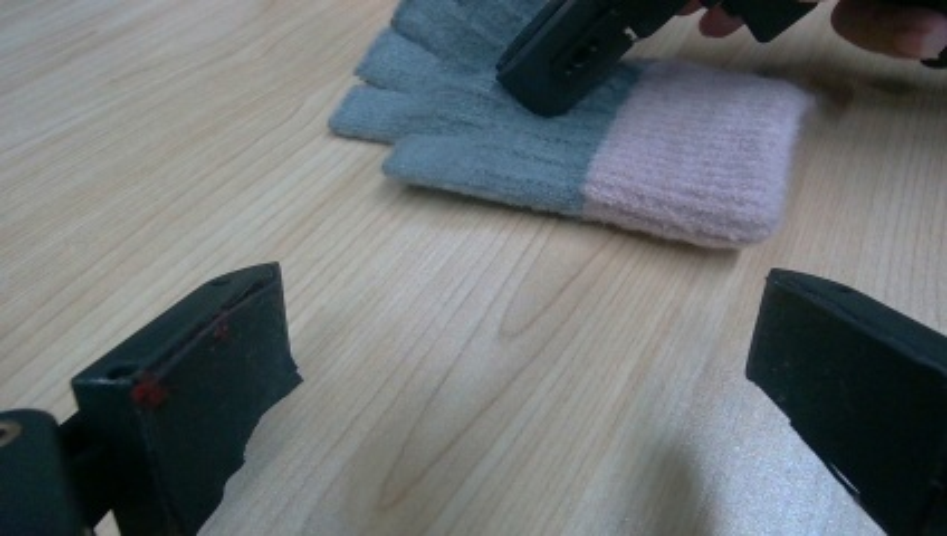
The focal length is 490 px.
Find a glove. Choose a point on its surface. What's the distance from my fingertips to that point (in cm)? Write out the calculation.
Where the fingertips would meet: at (514, 300), depth ≈ 11.4 cm
Glove: at (613, 157), depth ≈ 14.6 cm
Ahead = object depth - fingertip depth = 14.6 - 11.4 = 3.2 cm
Right of the fingertips ≈ 3.2 cm
Down from the fingertips ≈ -4.1 cm
Total distance = sqrt(ahead^2 + right^2 + down^2) = sqrt(3.2^2 + 3.2^2 + (-4.1)^2) = 6.1 cm
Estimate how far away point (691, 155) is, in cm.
14.1
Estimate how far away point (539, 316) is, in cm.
13.2
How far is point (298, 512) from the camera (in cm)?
10.5
